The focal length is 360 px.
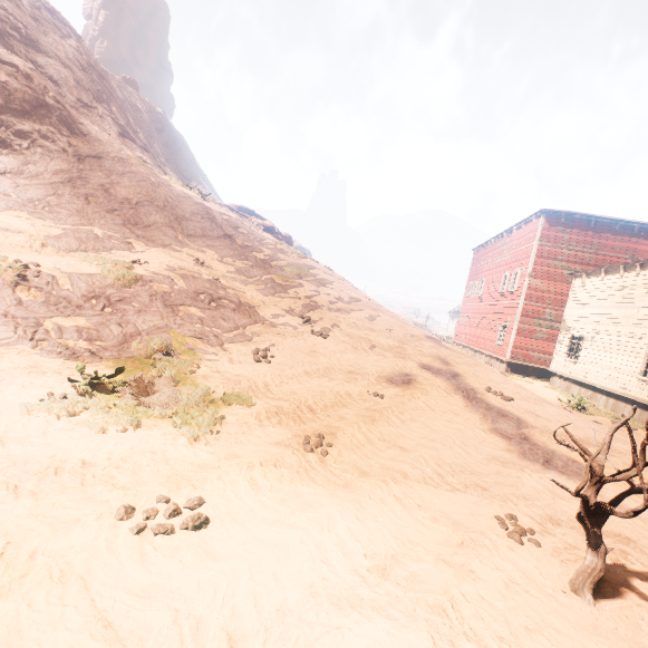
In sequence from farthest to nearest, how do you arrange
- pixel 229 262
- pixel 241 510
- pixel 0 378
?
pixel 229 262 → pixel 0 378 → pixel 241 510

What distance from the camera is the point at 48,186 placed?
42.7 ft

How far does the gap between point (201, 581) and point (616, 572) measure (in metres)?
4.65

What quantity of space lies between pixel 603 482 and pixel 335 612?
3145 mm

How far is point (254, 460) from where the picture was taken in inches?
198

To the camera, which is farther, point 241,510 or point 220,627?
point 241,510

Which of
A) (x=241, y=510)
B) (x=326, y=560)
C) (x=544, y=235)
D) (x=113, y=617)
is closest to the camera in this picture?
(x=113, y=617)

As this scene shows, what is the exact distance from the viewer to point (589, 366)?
19.4 metres

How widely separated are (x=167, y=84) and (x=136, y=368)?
89345mm

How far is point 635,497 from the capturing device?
6.48m

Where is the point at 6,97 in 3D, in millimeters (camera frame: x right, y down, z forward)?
(-12585, -8925, 13938)

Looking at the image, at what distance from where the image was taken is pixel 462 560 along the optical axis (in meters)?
3.83

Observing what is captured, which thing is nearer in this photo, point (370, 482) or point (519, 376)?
point (370, 482)

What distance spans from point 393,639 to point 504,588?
150 centimetres

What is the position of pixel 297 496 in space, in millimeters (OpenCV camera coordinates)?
(-342, 2163, 4392)

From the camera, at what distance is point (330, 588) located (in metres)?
3.08

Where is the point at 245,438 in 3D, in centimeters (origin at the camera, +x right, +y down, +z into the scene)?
(-128, 188, 572)

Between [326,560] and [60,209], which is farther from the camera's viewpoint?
[60,209]

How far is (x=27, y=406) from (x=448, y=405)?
8572 millimetres

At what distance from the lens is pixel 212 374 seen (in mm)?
8253

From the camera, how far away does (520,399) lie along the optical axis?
1109 centimetres

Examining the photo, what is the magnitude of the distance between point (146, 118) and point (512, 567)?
62701 mm

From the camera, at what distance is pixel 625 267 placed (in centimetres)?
1832
